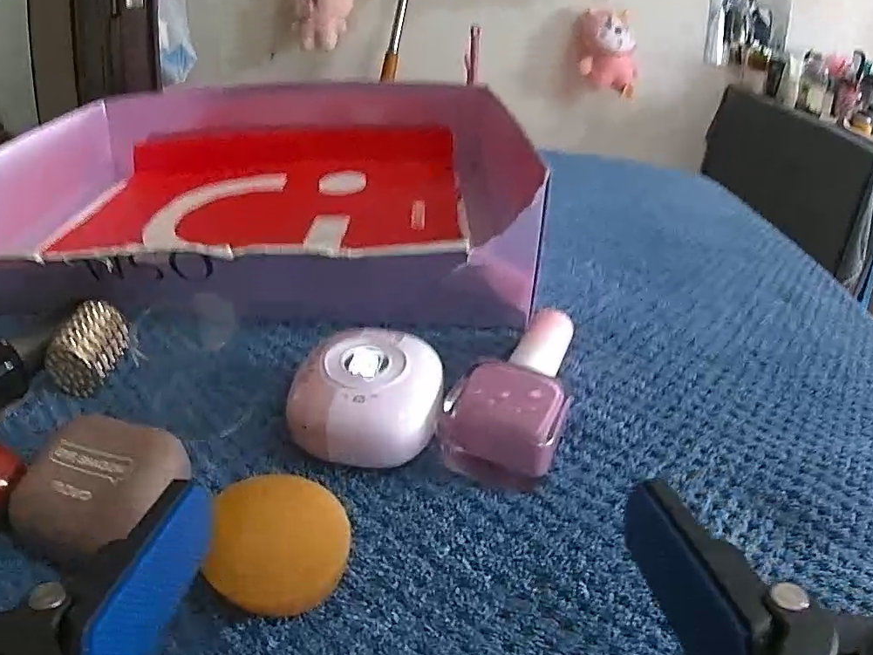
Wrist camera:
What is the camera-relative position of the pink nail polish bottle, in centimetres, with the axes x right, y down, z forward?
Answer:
(2.6, 2.5, 15.1)
